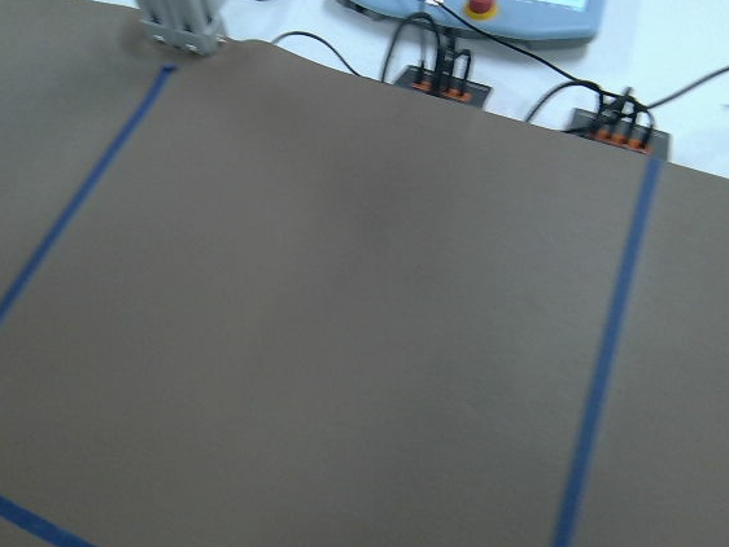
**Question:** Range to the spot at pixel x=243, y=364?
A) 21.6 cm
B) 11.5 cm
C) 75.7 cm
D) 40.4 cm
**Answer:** D

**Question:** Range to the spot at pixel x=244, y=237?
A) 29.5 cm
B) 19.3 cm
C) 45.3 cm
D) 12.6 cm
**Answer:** C

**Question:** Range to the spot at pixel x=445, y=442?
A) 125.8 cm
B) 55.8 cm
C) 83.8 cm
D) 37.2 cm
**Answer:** D

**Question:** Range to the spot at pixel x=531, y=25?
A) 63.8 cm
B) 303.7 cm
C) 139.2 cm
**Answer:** A

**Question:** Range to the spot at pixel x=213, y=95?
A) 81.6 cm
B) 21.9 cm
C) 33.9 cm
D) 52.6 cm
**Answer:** D

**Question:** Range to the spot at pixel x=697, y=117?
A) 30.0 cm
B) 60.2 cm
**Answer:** B

